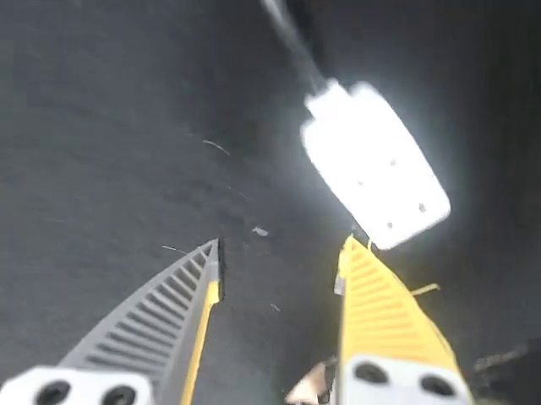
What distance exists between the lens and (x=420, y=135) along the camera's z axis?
0.14 meters

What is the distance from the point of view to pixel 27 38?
0.12 meters

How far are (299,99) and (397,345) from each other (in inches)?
3.30

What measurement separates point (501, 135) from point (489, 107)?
0.01 meters

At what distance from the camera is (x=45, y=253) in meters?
0.16

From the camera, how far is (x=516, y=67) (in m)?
0.13

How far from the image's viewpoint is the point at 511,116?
0.454 feet

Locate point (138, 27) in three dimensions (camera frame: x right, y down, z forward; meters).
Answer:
(-0.037, -0.052, 0.117)

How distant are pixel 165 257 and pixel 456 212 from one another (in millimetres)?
123

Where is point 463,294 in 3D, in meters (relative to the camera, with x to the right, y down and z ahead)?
(0.096, 0.047, 0.183)

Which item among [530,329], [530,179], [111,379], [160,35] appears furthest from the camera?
[530,329]

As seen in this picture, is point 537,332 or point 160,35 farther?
point 537,332

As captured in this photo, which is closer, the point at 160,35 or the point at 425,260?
the point at 160,35

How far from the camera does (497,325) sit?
194mm

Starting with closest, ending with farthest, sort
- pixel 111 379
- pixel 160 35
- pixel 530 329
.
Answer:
1. pixel 111 379
2. pixel 160 35
3. pixel 530 329

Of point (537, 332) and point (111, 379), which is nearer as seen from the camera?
point (111, 379)

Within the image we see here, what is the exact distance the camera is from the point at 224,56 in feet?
0.40

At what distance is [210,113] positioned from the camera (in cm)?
13.3

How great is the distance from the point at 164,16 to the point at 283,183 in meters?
0.07

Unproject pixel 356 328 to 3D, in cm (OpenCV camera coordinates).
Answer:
(2.2, 3.0, 8.8)

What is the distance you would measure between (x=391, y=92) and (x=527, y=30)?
0.149 ft

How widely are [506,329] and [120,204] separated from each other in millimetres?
197

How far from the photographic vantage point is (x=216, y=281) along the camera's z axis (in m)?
0.11
